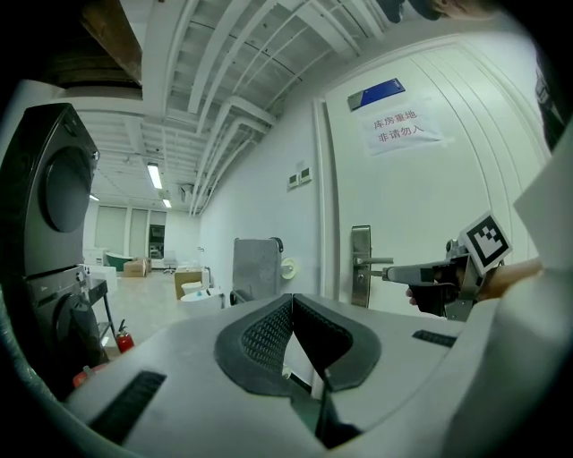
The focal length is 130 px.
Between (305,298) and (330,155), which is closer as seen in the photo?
(305,298)

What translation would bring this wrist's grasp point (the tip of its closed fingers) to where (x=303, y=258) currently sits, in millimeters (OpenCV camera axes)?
(73, 118, 639)

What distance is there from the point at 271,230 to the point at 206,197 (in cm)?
308.5

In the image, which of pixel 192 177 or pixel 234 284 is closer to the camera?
pixel 234 284

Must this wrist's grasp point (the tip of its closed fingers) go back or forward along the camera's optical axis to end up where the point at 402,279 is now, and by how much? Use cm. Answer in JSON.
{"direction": "forward", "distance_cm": 5.5}

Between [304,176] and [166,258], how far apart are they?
5.025m

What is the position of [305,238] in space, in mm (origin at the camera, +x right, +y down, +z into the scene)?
(90, 55, 752)

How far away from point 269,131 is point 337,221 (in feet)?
4.035

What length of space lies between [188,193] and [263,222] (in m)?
3.215

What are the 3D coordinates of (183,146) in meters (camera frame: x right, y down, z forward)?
(-1.714, -1.343, 1.663)

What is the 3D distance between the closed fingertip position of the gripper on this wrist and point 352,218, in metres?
0.486

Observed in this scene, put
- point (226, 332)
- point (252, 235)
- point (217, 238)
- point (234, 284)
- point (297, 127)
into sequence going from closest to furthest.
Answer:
point (226, 332)
point (297, 127)
point (234, 284)
point (252, 235)
point (217, 238)

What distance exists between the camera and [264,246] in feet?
2.391

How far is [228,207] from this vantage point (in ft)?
6.200

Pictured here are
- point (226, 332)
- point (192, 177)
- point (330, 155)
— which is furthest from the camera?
point (192, 177)

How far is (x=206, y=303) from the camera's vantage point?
1687 mm

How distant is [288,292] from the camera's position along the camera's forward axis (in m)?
0.816

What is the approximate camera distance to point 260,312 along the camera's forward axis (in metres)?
0.075

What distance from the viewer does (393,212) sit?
0.406 m

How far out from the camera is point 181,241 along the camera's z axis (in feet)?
12.211

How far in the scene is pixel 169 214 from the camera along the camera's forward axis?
11.637 ft

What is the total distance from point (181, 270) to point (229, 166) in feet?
7.974

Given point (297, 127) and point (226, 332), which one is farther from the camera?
point (297, 127)

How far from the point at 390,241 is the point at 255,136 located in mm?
1567

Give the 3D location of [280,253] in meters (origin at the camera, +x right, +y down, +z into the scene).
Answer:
(-0.044, 0.123, 0.655)

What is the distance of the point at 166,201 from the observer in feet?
10.229

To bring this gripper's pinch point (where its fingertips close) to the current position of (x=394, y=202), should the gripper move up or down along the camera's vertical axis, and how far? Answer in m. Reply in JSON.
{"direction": "up", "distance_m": 0.146}
